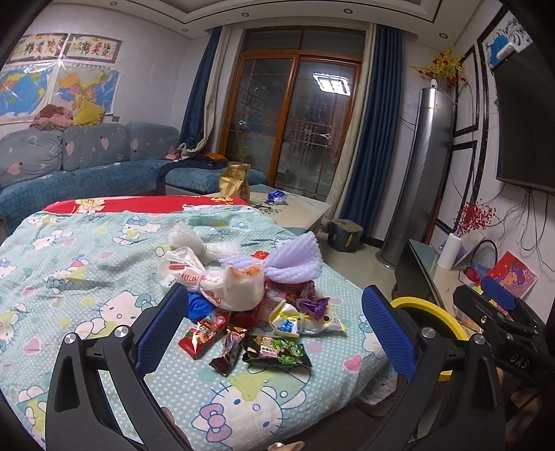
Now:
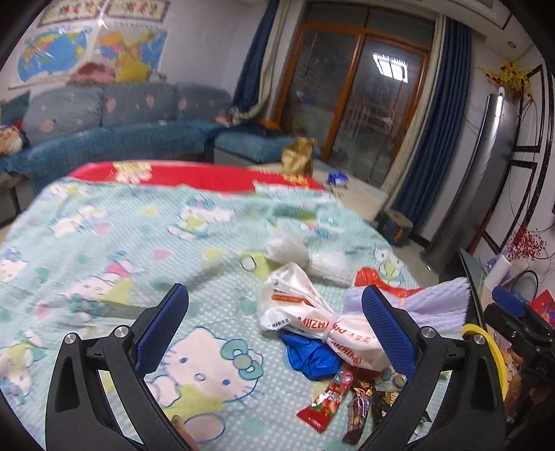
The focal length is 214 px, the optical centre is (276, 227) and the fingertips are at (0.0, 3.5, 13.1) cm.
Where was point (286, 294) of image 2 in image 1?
[177, 264]
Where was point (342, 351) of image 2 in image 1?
[208, 295]
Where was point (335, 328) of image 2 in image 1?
[203, 279]
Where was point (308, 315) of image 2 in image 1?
[185, 271]
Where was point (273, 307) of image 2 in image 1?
[169, 273]
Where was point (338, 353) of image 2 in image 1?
[208, 298]
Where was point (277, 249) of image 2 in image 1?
[175, 238]
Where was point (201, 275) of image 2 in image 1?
[128, 260]
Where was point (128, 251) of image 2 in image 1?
[86, 254]
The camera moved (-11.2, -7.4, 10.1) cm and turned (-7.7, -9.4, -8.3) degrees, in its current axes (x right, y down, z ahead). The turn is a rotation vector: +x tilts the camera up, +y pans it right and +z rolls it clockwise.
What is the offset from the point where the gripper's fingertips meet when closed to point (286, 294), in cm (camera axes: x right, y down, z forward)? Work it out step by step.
In image 1: (177, 264)
Lens distortion: small
Without the rotation = (177, 264) rotated by (7.7, 9.4, 8.3) degrees = (216, 222)
Disparity in y = 222 - 294 = -72 px
Pixels from centre = 222 - 227 = -5 px
Depth = (focal length · move down - pixels from centre · move ahead) / disparity = (214 · (-7.4) - (-5) · 10.1) / (-72) = (-1583.6 - (-50.5)) / (-72) = -1533.1 / (-72) = 21.3 cm
Right of the camera ≈ 1.0 cm
Down from the camera ≈ 6.8 cm
Offset = (right, down, depth) - fingertips = (1.0, 6.8, 21.3) - (0.0, 3.5, 13.1) = (1.0, 3.3, 8.2) cm
Between the fingers? no
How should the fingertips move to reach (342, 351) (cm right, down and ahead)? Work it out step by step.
In image 1: (208, 295)
Lens distortion: too large to triangulate
Depth by eye ≈ 16.7 cm
Right of the camera ≈ 6.1 cm
Down from the camera ≈ 11.4 cm
Offset = (right, down, depth) - fingertips = (6.1, 11.4, 16.7) - (0.0, 3.5, 13.1) = (6.1, 7.9, 3.6) cm
Between the fingers? no
